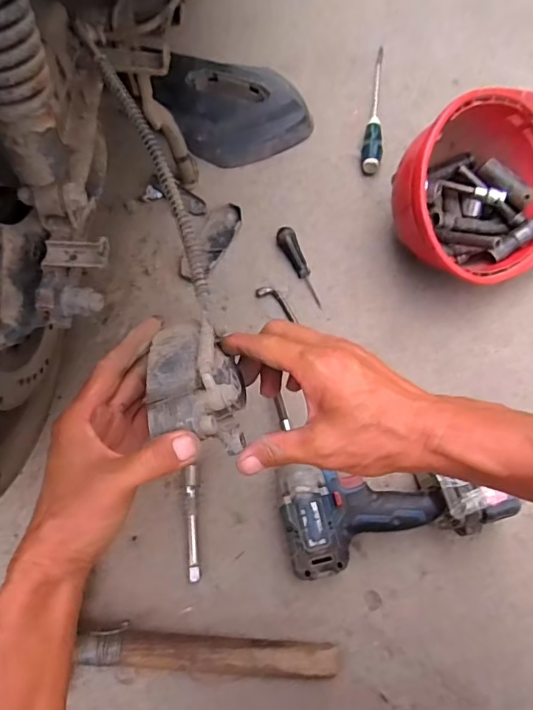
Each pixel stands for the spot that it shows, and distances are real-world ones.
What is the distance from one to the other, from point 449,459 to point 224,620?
36.0 centimetres

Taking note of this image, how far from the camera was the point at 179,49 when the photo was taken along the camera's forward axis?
2.724ft

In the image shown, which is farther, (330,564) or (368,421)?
(330,564)

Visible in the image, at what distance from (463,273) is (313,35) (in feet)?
1.864

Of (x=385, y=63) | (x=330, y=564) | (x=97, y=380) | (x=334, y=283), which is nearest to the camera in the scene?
(x=97, y=380)

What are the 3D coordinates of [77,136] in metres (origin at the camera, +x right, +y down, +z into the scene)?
(-0.162, -0.187, 0.416)

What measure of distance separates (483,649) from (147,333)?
1.590ft

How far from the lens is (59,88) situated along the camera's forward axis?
1.270 ft

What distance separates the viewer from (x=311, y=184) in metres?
0.741

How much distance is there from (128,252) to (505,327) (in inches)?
20.90

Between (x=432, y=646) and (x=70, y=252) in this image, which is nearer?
(x=70, y=252)

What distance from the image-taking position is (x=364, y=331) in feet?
2.125

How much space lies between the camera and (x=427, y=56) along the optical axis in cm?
85.7

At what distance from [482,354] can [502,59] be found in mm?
573

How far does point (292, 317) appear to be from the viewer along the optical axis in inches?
25.67

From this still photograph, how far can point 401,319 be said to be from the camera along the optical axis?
0.659m

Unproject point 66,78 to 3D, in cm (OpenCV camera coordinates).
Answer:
(-16.4, -22.7, 40.0)

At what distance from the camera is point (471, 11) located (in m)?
0.912

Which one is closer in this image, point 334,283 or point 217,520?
point 217,520

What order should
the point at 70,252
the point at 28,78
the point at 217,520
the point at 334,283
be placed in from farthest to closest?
the point at 334,283
the point at 217,520
the point at 70,252
the point at 28,78

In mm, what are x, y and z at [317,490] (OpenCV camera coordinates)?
(54, 144, 518)

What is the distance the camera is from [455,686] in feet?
1.652

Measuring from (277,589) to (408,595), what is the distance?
0.473 feet
